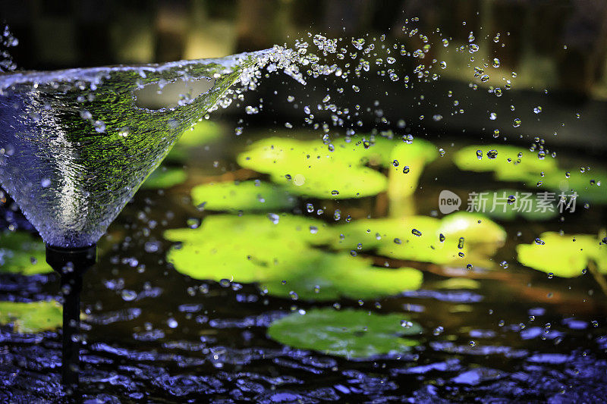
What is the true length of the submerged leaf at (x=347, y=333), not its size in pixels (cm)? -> 10.4
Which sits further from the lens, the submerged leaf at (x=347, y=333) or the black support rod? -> submerged leaf
